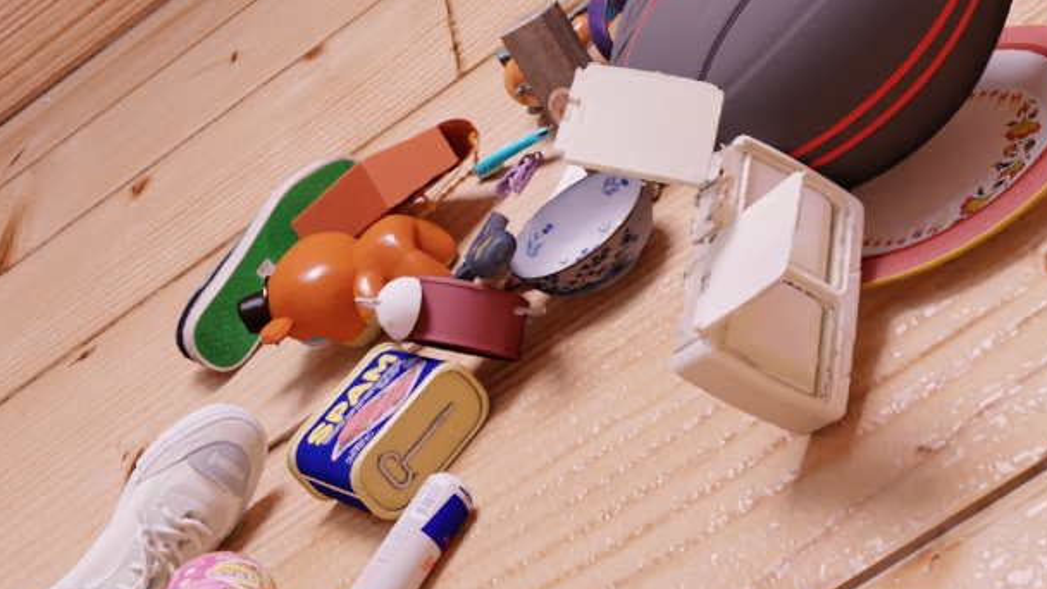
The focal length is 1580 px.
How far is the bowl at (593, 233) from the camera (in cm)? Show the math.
Endpoints: (516, 235), (650, 235)
Physical size ≈ 9.3 cm
Size in the image = 650 - 516 = 134 px
Distance = focal length · physical size / size in the image = 1580 · 9.3 / 134 = 109.7 cm
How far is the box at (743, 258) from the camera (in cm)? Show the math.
Endpoints: (617, 66), (809, 432)
Physical size ≈ 20.5 cm
Size in the image = √((809 - 617)² + (432 - 66)²) = 413 px
Distance = focal length · physical size / size in the image = 1580 · 20.5 / 413 = 78.4 cm
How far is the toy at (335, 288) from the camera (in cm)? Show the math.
Endpoints: (264, 345), (425, 219)
Physical size ≈ 16.1 cm
Size in the image = √((425 - 264)² + (345 - 219)²) = 204 px
Distance = focal length · physical size / size in the image = 1580 · 16.1 / 204 = 124.7 cm
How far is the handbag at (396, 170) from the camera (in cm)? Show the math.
Endpoints: (299, 236), (470, 121)
Physical size ≈ 17.4 cm
Size in the image = √((470 - 299)² + (236 - 121)²) = 206 px
Distance = focal length · physical size / size in the image = 1580 · 17.4 / 206 = 133.5 cm
